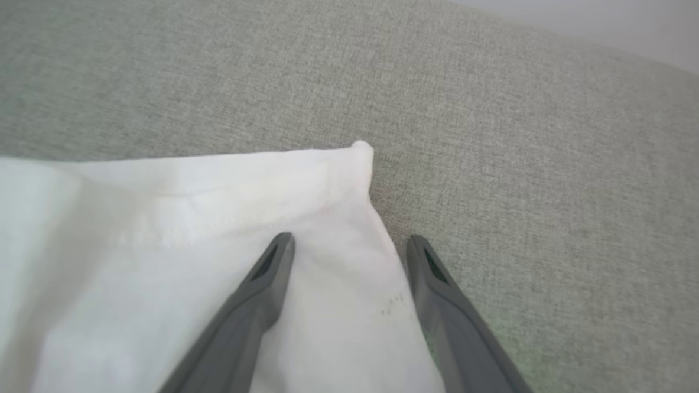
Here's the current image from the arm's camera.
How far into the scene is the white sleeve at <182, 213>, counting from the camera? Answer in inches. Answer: 4.1 inches
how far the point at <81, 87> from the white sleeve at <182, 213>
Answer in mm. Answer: 80 millimetres
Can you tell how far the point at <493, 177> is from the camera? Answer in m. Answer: 0.127 metres
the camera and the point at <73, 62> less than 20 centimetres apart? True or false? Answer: true
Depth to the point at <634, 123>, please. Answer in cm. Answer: 15.1 centimetres
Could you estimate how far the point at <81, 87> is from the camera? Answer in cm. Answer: 12.3 centimetres
